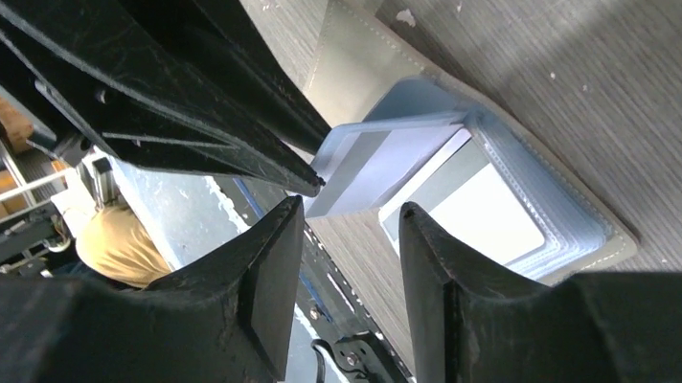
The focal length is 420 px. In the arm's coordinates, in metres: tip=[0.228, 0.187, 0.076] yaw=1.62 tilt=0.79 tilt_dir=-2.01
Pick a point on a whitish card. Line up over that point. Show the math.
Whitish card: pixel (478, 212)
Going straight down, the gripper lands at: (422, 159)
Error right in the image ≈ 0.028 m
Error up in the image ≈ -0.015 m
Image right, in the arm's axes = (cos(yaw), sin(yaw)) = (cos(1.62), sin(1.62)) = (-0.049, 0.999)
Image up, in the arm's axes = (-sin(yaw), cos(yaw)) = (-0.999, -0.049)
Move = error right × image right + error up × image up = 0.028 × (-0.049, 0.999) + (-0.015) × (-0.999, -0.049) = (0.014, 0.029) m
Target = tip + move = (0.228, 0.187) + (0.014, 0.029) = (0.242, 0.216) m
Length of the move = √(0.014² + 0.029²) = 0.032 m
Lined up before moving (within 0.02 m)? 0.032 ≥ 0.02, so no
